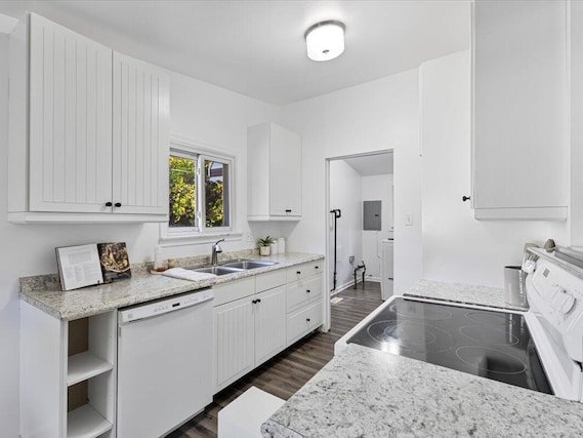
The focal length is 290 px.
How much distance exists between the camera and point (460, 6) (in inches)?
72.8

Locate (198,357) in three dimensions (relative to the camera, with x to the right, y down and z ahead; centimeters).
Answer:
(-61, 89, 182)

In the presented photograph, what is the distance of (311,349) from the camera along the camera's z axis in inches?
115

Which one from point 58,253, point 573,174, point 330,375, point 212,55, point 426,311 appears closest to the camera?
point 330,375

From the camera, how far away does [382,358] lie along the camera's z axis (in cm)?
88

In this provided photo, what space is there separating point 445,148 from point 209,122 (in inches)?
82.4

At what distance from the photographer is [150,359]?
1.55 m

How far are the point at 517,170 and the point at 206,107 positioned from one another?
256 cm

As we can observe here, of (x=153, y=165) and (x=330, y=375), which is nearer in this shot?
(x=330, y=375)

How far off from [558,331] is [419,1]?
6.36ft

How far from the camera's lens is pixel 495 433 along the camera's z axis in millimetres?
584

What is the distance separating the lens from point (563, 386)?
715 mm

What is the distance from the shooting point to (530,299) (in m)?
1.07

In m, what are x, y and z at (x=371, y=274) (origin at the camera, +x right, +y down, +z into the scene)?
(1.71, 1.20, 6.26)

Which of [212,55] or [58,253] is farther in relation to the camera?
[212,55]

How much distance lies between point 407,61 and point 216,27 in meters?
1.65

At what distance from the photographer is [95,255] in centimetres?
183

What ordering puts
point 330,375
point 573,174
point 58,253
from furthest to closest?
point 58,253 → point 573,174 → point 330,375

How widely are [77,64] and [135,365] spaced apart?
5.62 ft

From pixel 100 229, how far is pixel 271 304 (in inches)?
57.5

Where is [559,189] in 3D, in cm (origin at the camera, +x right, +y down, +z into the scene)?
(96, -11, 107)

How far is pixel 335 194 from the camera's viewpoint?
5.12 m

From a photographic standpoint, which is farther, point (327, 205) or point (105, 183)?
point (327, 205)
